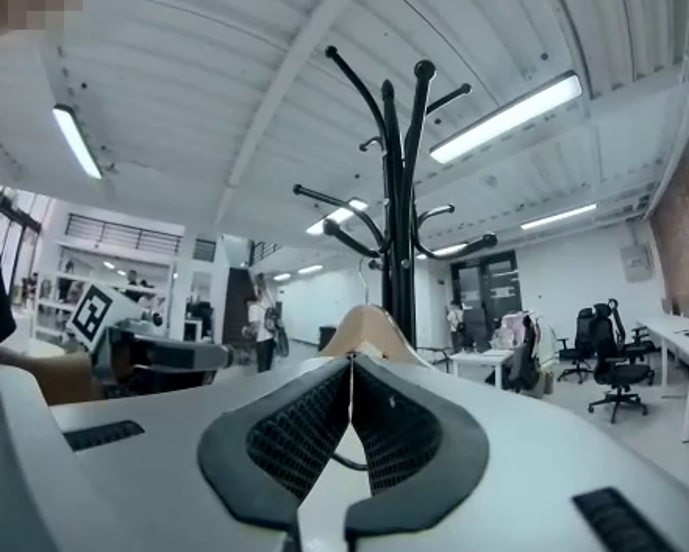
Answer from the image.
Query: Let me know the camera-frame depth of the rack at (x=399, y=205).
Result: 33.2 centimeters.
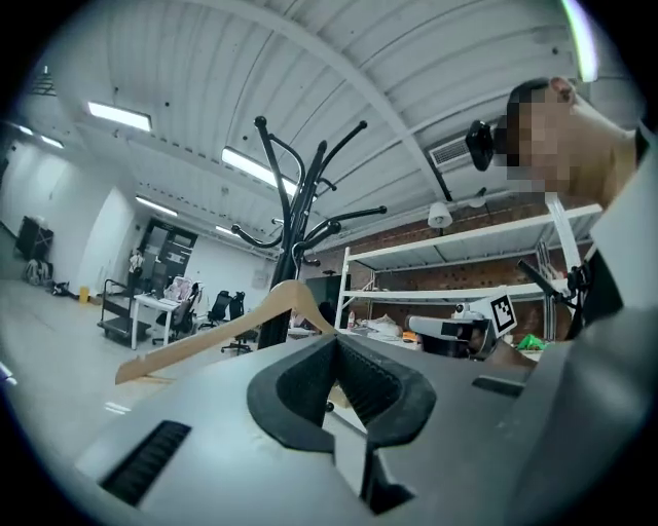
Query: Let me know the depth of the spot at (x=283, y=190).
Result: 28.9 centimeters.
